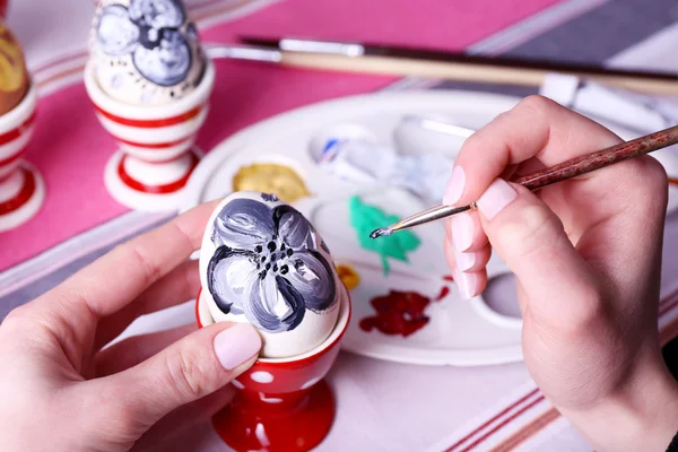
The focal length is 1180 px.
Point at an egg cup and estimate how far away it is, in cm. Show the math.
Position in the image: (151, 144)
Edge pixels: (141, 209), (207, 60)
Size in pixels = √((207 - 141)² + (209 - 60)²) = 163 px
True size ≈ 6.6 cm
Depth = focal length · true size / size in pixels = 1180 · 6.6 / 163 = 47.8 cm
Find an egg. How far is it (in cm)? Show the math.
Position in the image: (269, 272)
Edge pixels: (223, 200), (315, 346)
Size in pixels = √((315 - 223)² + (346 - 200)²) = 173 px
True size ≈ 5.5 cm
Depth = focal length · true size / size in pixels = 1180 · 5.5 / 173 = 37.5 cm
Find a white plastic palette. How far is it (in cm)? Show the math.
Position in the image: (331, 218)
Edge pixels: (295, 110), (494, 363)
Size in pixels = √((494 - 295)² + (363 - 110)²) = 322 px
True size ≈ 13.1 cm
Depth = focal length · true size / size in pixels = 1180 · 13.1 / 322 = 48.0 cm
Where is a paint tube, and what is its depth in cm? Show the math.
Position in the image: (387, 167)
Edge pixels: (322, 154), (448, 180)
Size in pixels = √((448 - 322)² + (180 - 154)²) = 129 px
True size ≈ 5.5 cm
Depth = focal length · true size / size in pixels = 1180 · 5.5 / 129 = 50.3 cm
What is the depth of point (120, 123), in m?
0.458
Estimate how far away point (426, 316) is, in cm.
44.0
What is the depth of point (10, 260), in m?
0.460
